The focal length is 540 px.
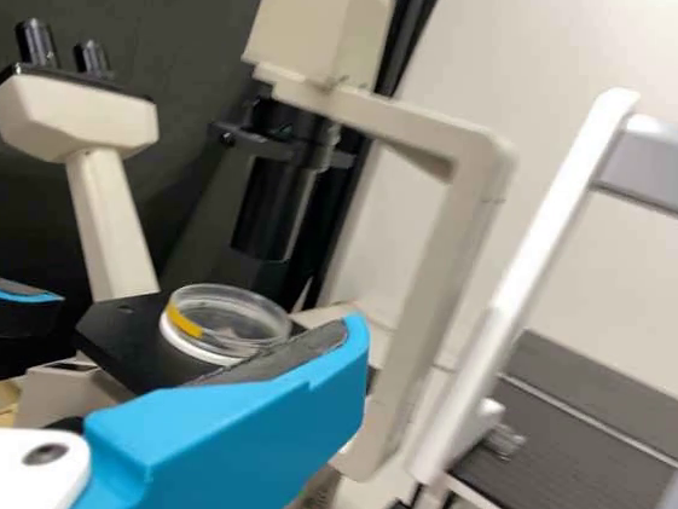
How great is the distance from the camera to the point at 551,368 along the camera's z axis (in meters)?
0.679

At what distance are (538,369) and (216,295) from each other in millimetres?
415

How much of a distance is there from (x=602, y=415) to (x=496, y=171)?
0.421m

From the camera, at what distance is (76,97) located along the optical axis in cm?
44.2

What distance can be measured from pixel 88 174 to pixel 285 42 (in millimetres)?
226

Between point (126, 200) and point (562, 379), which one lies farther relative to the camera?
point (562, 379)

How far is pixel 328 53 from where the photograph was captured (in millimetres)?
311

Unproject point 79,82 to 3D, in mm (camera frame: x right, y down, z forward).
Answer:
(-207, -137, 445)

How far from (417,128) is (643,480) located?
39.1cm

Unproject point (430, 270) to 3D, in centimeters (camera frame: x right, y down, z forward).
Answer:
(5.3, 0.9, 31.0)

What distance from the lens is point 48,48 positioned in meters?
0.453

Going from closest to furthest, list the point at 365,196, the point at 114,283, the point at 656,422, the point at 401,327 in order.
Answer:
the point at 401,327
the point at 114,283
the point at 656,422
the point at 365,196

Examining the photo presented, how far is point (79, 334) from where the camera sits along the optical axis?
364mm

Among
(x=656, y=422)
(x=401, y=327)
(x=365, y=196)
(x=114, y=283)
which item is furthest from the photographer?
(x=365, y=196)

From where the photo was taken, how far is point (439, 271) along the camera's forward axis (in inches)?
12.11

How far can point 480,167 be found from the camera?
292mm

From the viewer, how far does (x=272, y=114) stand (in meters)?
0.341

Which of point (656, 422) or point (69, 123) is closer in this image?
point (69, 123)

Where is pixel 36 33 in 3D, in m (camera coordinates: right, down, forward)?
(-0.241, -0.177, 0.445)

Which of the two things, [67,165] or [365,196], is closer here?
[67,165]

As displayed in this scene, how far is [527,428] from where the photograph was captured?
499 millimetres

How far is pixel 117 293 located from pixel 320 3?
0.901 feet

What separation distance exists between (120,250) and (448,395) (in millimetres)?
288
